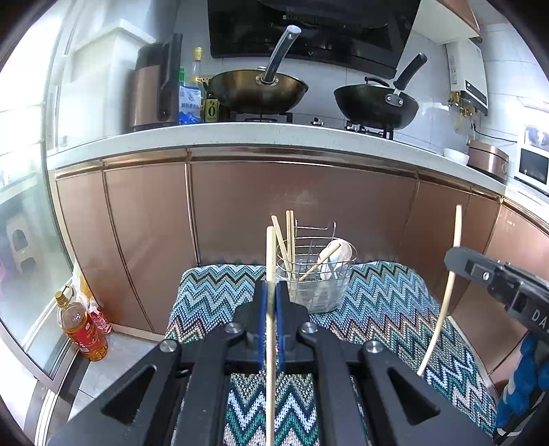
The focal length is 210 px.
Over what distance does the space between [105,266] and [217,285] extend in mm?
438

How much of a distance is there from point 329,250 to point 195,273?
1.046 ft

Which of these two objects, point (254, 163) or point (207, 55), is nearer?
point (254, 163)

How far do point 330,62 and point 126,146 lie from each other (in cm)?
93.0

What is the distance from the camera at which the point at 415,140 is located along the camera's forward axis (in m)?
0.918

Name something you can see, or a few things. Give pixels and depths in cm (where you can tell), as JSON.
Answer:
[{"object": "wire utensil holder", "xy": [318, 284]}, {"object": "kettle", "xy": [152, 85], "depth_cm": 36.4}, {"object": "oil bottle", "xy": [82, 329]}, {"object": "pale wooden chopstick", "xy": [270, 250], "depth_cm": 12.5}, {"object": "zigzag-patterned cloth", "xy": [395, 302], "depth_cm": 40.2}, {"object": "white counter", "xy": [241, 135], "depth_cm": 39.1}]

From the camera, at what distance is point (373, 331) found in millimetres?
340

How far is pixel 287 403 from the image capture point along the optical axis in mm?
224

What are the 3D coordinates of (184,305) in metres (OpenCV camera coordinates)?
(-0.172, 0.147, 0.373)

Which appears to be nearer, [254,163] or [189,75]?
[254,163]

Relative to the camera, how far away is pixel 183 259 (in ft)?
1.717

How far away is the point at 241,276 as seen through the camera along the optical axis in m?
0.487

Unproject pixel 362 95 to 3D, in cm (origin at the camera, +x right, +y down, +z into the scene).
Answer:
(28.2, -42.4, 51.5)

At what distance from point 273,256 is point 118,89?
0.597 m

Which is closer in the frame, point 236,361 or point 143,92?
point 236,361

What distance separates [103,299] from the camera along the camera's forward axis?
1.987ft

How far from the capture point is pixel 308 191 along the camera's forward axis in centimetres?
45.6

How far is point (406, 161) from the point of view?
416 mm
